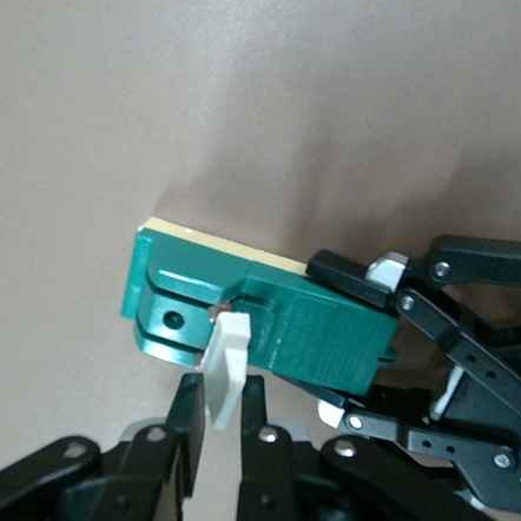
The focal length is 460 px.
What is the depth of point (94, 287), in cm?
23.4
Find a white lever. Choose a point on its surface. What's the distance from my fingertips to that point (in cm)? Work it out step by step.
Where the fingertips would meet: at (218, 406), depth ≈ 16.4 cm
White lever: at (225, 368), depth ≈ 15.3 cm
Ahead = object depth − fingertip depth = 15.3 − 16.4 = -1.1 cm
Right of the fingertips ≈ 0.3 cm
Down from the fingertips ≈ -1.7 cm
Total distance = √(ahead² + right² + down²) = √((-1.1)² + 0.3² + (-1.7)²) = 2.0 cm
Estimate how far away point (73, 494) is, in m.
0.104
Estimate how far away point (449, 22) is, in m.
0.177
